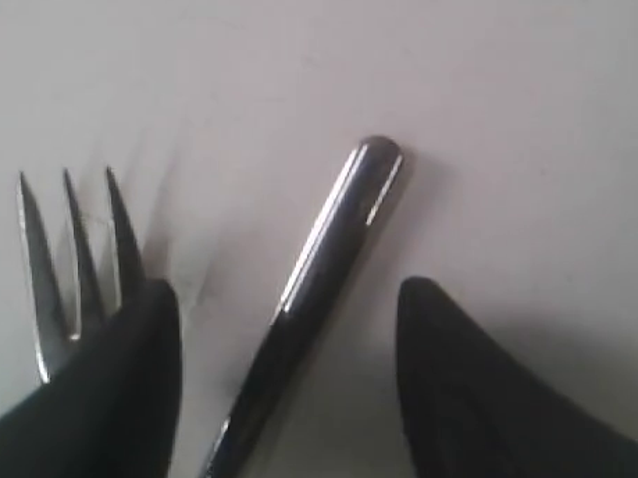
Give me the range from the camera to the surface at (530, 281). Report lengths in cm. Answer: 13.4cm.
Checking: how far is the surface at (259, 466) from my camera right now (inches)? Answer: 5.4in.
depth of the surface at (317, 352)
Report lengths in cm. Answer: 13.7cm.
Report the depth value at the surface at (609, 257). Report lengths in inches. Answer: 5.3in.
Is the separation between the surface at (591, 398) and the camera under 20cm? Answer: Yes.
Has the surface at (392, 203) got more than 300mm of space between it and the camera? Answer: No.
